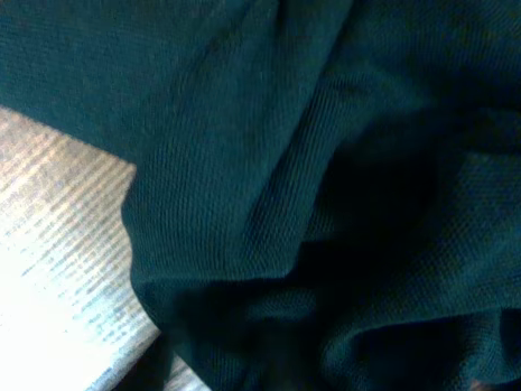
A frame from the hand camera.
**What move in the plane at right angles to the fingers makes the tool tip face the dark fabric @ (350,133) head-on? Reply in plain English.**
Aiming the tool tip at the dark fabric @ (350,133) without moving forward requires 32 millimeters right and 48 millimeters up.

**Along the approach direction, how far is the dark fabric @ (350,133) past the fingertips? Reply in plain English.**
The gripper's remaining advance to be level with the dark fabric @ (350,133) is 19 millimeters.

